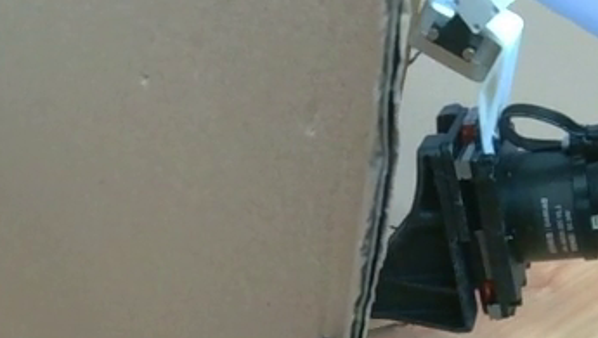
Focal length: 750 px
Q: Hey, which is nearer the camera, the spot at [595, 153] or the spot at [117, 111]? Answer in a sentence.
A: When the spot at [595, 153] and the spot at [117, 111] are compared by distance to the camera, the closer is the spot at [117, 111].
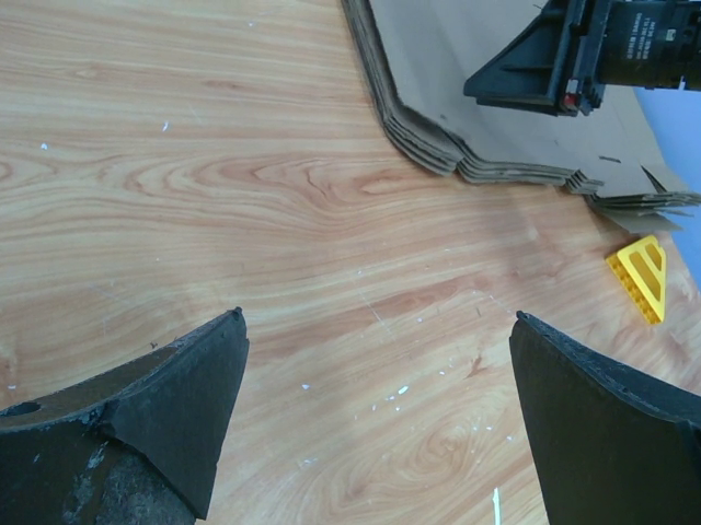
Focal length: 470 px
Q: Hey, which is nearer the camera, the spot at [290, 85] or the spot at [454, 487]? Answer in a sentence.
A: When the spot at [290, 85] and the spot at [454, 487] are compared by distance to the camera, the closer is the spot at [454, 487].
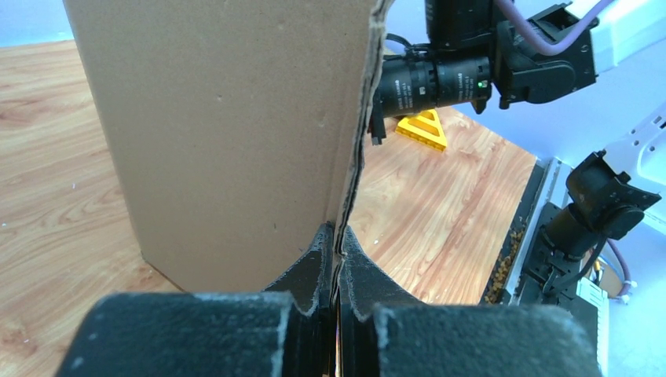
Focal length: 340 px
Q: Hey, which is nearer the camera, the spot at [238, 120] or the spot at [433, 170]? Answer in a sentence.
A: When the spot at [238, 120] and the spot at [433, 170] are compared by distance to the camera, the closer is the spot at [238, 120].
